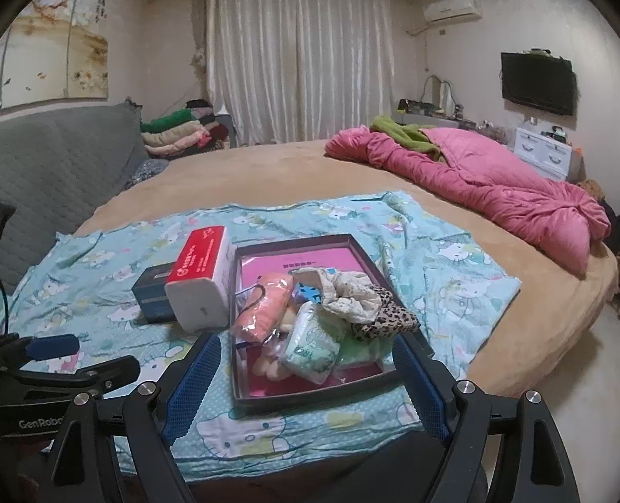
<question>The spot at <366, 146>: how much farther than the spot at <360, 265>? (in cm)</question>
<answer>60.7</answer>
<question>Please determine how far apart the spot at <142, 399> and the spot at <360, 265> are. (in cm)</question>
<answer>41.3</answer>
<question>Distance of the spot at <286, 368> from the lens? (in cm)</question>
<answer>23.2</answer>
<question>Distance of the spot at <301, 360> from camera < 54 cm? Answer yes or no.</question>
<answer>yes</answer>
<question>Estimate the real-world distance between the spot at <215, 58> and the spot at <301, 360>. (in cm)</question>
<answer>303.8</answer>
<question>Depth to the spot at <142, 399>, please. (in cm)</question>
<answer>6.2</answer>
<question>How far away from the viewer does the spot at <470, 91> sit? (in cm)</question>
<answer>196.0</answer>
